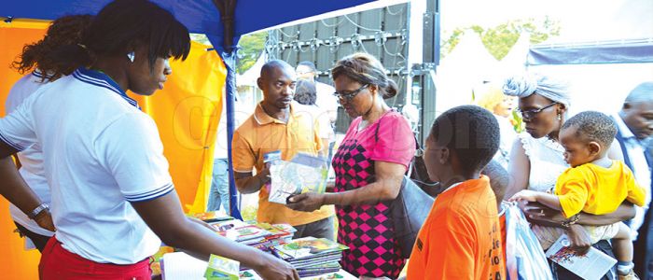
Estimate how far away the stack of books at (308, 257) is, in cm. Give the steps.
Edge pixels: (279, 257), (345, 246)
True span ~ 27.6 cm
Apparent span = sqrt((345 - 279)**2 + (257 - 246)**2) = 67 px
Focal length ~ 470 px
Depth = focal length * true span / apparent span = 470 * 27.6 / 67 = 193.6 cm
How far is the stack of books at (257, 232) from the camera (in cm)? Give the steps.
Edge pixels: (208, 223), (294, 232)
True span ~ 38.9 cm
Apparent span = sqrt((294 - 208)**2 + (232 - 223)**2) = 86 px
Depth = focal length * true span / apparent span = 470 * 38.9 / 86 = 212.6 cm
